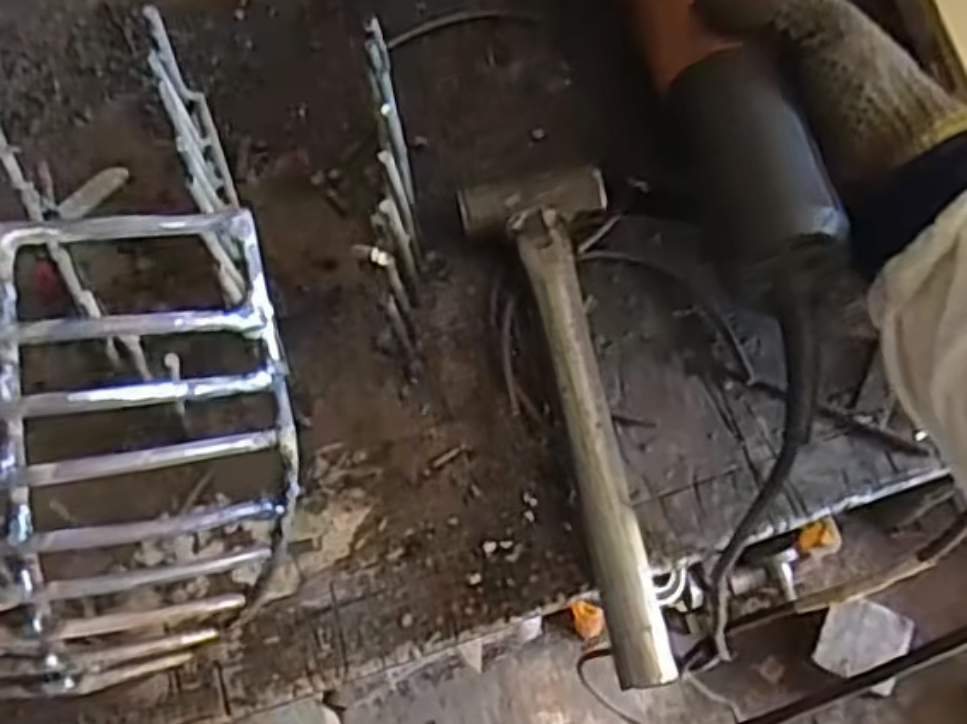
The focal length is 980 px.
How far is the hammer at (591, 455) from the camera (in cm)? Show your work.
Edges: (540, 171), (622, 689)
Real span across the view ≈ 23.8 cm
Apparent span = √((622 - 540)² + (689 - 171)²) = 524 px
Distance from the camera = focal length × real span / apparent span = 980 × 23.8 / 524 = 44.5 cm
